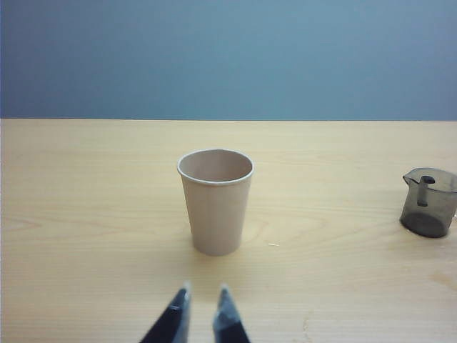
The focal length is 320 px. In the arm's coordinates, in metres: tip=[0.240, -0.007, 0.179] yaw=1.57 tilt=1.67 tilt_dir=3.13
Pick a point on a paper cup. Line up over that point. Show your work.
Paper cup: pixel (216, 204)
Where the gripper would land: below the picture
Offset right in the picture: about -0.011 m
Offset up in the picture: about 0.189 m
Picture right, in the arm's axes = (cos(yaw), sin(yaw)) = (cos(1.57), sin(1.57)) = (0.001, 1.000)
Picture up, in the arm's axes = (-sin(yaw), cos(yaw)) = (-1.000, 0.001)
Move = offset right * picture right + offset up * picture up = -0.011 * (0.001, 1.000) + 0.189 * (-1.000, 0.001) = (-0.189, -0.011) m
Target = tip + move = (0.240, -0.007) + (-0.189, -0.011) = (0.051, -0.018) m
Length of the move = sqrt((-0.189)^2 + (-0.011)^2) = 0.189 m
Lined up to begin with (within 0.02 m)? 0.189 >= 0.02, so no
